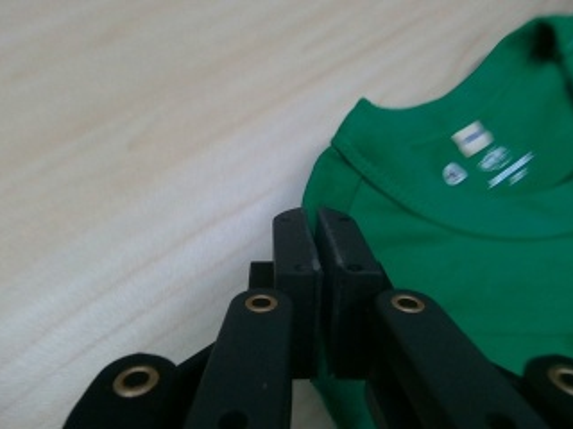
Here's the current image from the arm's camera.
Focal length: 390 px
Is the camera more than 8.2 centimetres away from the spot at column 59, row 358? yes
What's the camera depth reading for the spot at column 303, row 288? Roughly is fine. 8 centimetres
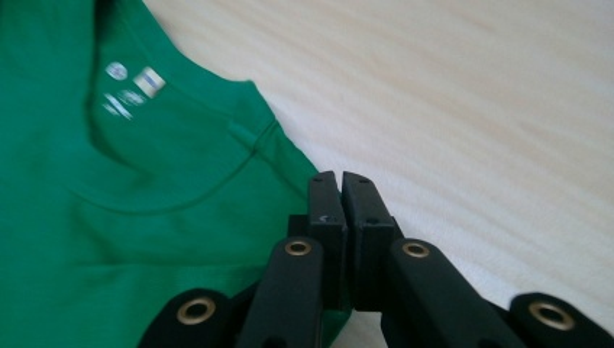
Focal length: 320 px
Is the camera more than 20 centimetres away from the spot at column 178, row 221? no
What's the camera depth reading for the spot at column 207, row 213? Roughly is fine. 12 centimetres
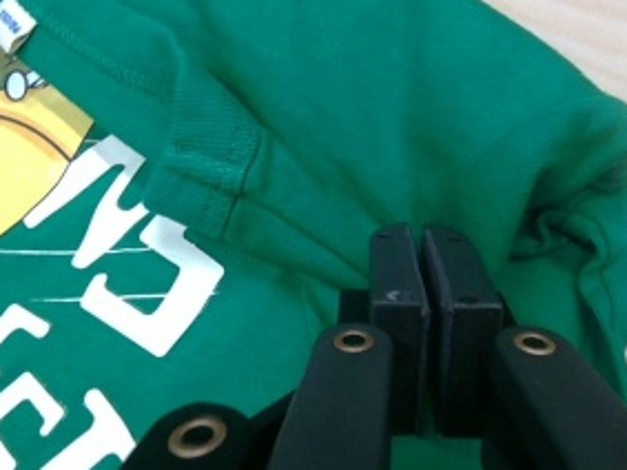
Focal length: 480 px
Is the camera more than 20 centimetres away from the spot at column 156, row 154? no
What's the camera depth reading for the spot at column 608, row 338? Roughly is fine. 8 centimetres
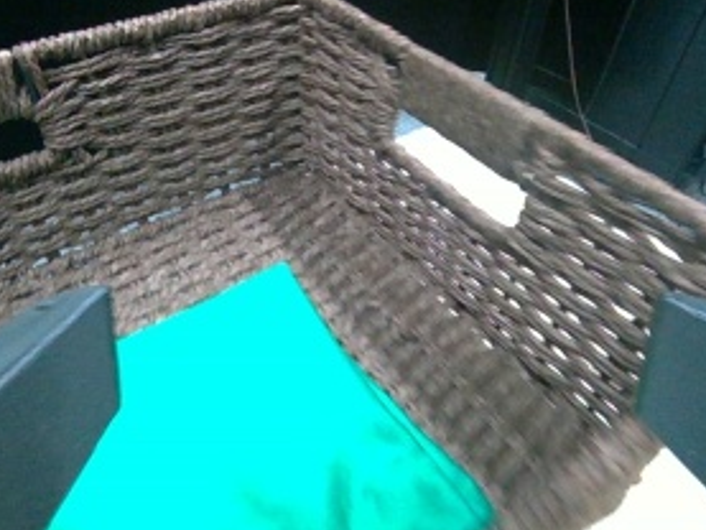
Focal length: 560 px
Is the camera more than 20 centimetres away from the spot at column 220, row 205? yes
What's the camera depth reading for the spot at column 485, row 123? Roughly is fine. 22 centimetres
